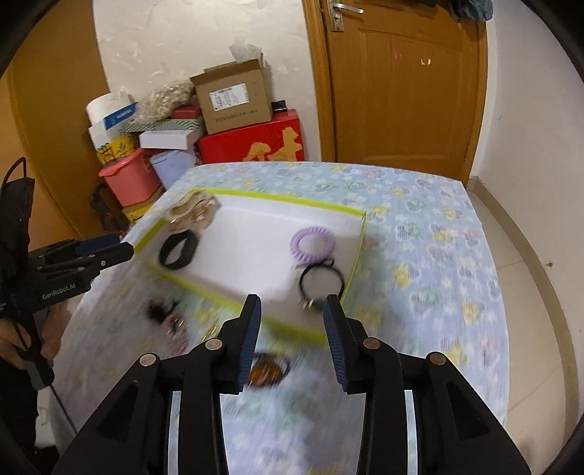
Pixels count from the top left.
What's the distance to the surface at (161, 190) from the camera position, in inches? Close to 32.5 inches.
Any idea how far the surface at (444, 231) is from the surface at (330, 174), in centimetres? Straight line: 21.0 centimetres.
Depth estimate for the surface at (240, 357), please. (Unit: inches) The surface at (240, 357) sits about 2.7 inches away.
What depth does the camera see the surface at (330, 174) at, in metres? The depth is 0.368 metres.
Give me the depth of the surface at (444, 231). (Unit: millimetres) The depth is 246 millimetres.
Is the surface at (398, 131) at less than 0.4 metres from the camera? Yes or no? No.
